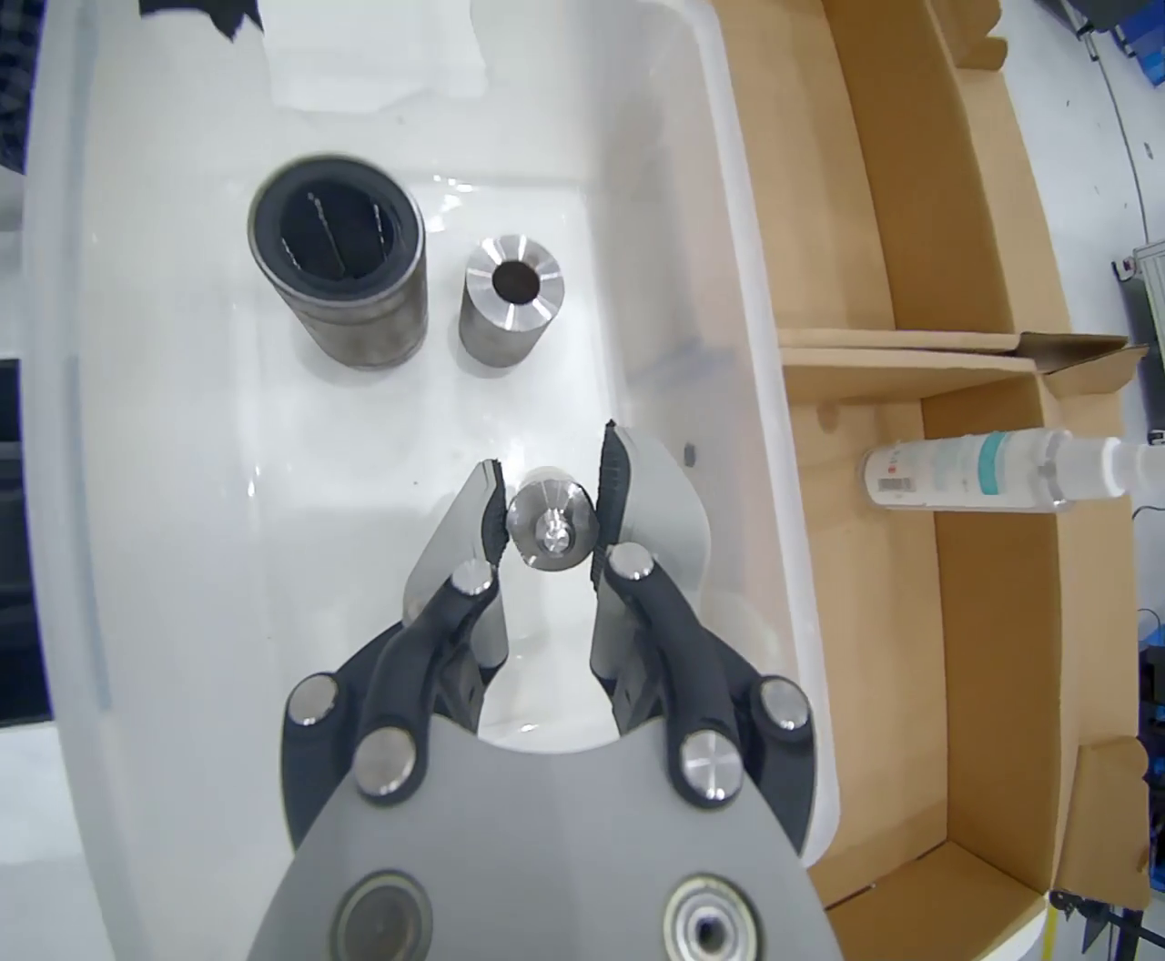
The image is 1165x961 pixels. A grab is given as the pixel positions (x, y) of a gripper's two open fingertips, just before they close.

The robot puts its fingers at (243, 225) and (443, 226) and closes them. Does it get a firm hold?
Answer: Yes

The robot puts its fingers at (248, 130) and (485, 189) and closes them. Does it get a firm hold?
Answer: No

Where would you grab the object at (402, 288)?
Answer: [[246, 297], [451, 252]]

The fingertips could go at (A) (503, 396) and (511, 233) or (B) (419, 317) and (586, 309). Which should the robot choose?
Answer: A

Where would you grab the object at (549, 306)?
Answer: [[485, 222], [503, 404]]

